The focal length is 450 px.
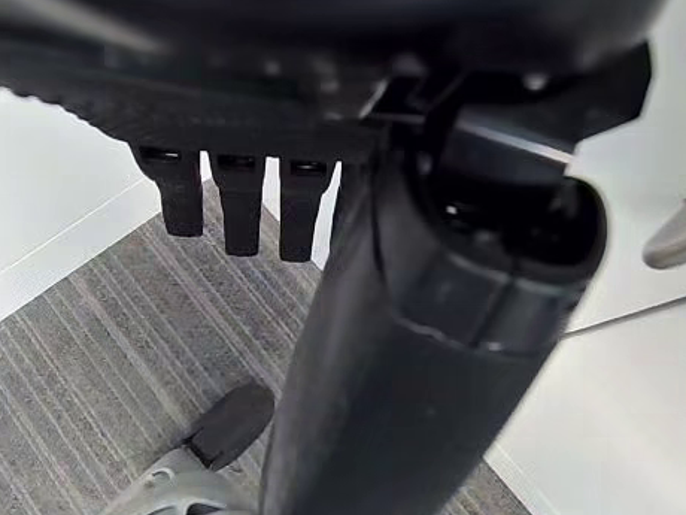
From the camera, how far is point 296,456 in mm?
67

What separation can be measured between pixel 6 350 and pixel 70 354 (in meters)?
0.089

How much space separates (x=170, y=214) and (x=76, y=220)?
0.521 meters

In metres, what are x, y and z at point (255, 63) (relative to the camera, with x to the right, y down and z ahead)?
(-0.010, -0.021, 0.050)

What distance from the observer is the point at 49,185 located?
496 mm

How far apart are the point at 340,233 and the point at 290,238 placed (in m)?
0.089

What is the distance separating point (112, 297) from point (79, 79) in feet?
2.123

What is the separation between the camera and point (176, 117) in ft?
0.211

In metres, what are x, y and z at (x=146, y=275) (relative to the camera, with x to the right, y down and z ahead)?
(-0.283, 0.026, 0.635)

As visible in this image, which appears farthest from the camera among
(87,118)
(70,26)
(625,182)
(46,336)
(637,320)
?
(46,336)

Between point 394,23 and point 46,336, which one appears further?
point 46,336

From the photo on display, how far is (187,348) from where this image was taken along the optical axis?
0.610 meters

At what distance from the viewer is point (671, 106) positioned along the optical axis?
124mm

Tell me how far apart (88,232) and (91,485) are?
0.331 meters

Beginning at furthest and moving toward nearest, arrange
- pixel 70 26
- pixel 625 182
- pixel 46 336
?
1. pixel 46 336
2. pixel 625 182
3. pixel 70 26

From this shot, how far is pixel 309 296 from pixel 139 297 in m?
0.241

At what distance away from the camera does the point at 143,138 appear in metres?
0.076

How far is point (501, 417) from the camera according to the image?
0.059 m

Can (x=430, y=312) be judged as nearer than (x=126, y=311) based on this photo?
Yes

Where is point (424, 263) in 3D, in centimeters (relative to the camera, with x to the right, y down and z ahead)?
(0.9, 0.1, 4.9)

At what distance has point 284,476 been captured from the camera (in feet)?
0.230

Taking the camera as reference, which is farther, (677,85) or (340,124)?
(677,85)

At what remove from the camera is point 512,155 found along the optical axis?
0.051m
